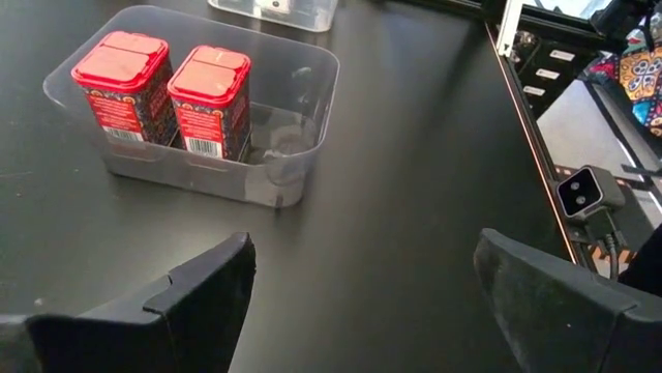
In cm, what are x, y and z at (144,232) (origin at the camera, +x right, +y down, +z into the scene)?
(-15.2, 3.4, 26.6)

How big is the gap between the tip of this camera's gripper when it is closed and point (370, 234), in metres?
0.199

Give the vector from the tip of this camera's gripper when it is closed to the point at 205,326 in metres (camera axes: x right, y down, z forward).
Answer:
(-0.038, 0.011, -0.038)

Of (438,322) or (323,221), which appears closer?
(438,322)

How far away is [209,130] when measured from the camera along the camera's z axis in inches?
10.40

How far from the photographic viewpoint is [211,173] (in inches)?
10.43

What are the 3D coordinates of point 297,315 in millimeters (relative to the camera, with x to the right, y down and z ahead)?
(-28, 95, 253)

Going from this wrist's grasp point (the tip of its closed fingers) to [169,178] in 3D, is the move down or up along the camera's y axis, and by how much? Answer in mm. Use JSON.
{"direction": "up", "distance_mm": 28}

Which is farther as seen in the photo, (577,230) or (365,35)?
(365,35)

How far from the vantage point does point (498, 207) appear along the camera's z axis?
0.357m

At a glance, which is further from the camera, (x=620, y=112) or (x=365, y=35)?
(x=620, y=112)

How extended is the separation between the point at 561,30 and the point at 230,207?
68.3 cm

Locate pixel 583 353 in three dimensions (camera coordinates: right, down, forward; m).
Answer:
(0.049, 0.032, 0.065)

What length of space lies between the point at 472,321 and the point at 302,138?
0.233m

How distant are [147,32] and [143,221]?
17.6 centimetres

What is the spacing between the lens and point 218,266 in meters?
0.078

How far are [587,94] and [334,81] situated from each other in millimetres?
2678

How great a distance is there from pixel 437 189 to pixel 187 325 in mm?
321

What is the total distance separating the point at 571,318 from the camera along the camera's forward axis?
0.223ft

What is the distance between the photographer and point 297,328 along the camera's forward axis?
9.74 inches

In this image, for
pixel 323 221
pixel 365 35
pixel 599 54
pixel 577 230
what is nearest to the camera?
pixel 323 221

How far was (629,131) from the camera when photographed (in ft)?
6.703

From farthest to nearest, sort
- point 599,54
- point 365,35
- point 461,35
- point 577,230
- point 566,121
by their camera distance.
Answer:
point 566,121, point 599,54, point 461,35, point 365,35, point 577,230

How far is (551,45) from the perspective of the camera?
63.6cm

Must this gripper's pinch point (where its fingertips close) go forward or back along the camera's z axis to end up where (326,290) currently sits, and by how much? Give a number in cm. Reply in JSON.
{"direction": "forward", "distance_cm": 15.9}

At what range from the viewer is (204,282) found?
0.071 metres

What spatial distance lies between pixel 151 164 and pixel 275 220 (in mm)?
110
